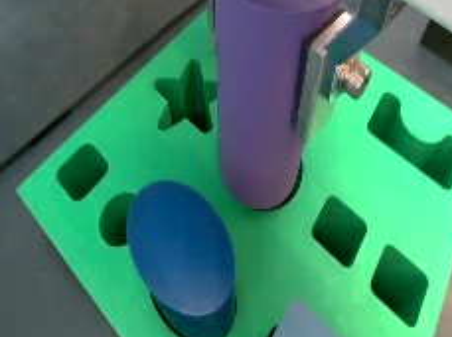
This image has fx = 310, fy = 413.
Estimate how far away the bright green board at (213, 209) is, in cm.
18.8
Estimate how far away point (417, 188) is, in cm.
20.0
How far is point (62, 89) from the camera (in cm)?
27.2
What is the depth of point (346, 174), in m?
0.203
